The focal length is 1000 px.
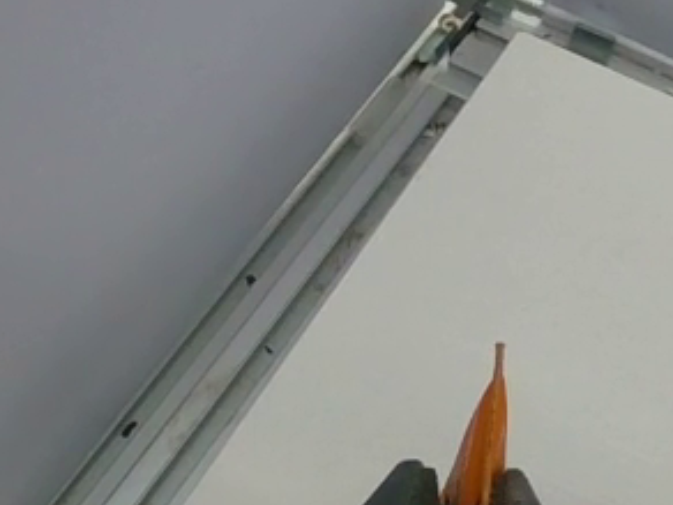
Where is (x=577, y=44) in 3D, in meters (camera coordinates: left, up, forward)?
(-0.119, 0.101, 0.489)

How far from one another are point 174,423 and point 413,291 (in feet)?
0.34

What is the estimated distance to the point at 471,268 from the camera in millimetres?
400

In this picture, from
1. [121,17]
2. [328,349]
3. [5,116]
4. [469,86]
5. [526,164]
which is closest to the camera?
[5,116]

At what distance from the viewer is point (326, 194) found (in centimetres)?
46.4

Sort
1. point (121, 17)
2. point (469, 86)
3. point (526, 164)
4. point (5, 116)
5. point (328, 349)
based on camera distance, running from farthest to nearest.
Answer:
point (469, 86), point (526, 164), point (328, 349), point (121, 17), point (5, 116)

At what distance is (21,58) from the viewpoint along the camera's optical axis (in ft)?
0.89

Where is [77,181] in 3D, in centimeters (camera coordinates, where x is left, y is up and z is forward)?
(7.4, 2.0, 31.4)

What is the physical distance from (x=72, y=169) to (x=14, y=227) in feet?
0.08

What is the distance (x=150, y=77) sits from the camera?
0.33 m

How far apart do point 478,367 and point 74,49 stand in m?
0.18

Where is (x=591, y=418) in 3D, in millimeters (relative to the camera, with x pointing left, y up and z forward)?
(-95, -61, 359)

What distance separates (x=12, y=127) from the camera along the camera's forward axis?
0.911 ft

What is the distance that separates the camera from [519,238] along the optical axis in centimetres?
40.8

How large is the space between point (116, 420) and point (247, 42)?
0.15m

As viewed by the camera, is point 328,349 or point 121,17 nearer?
point 121,17

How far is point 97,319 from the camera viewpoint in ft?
1.18

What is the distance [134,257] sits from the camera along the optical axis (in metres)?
0.36

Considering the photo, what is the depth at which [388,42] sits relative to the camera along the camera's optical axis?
49.0 cm

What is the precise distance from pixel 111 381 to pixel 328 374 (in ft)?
0.27

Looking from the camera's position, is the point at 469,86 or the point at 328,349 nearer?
the point at 328,349

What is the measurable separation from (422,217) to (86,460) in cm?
16.2
